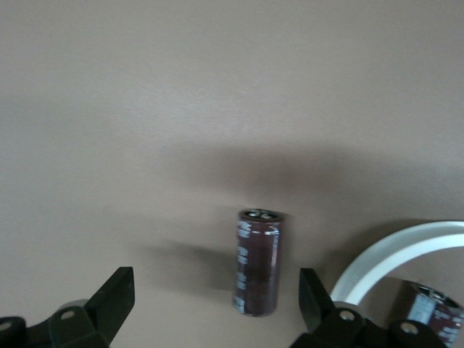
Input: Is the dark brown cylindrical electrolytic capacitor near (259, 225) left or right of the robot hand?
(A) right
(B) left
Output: (A)
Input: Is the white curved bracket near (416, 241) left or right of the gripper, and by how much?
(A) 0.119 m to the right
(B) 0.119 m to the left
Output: (A)
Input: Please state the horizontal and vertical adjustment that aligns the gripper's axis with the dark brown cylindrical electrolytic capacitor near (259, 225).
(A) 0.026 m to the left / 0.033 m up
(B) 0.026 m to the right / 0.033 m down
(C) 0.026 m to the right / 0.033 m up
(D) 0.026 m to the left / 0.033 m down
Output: (C)
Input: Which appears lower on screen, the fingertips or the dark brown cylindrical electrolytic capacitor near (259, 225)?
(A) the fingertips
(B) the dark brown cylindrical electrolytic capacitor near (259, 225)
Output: (A)
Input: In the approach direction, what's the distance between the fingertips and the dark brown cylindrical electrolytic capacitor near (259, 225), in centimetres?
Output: 0.9 cm
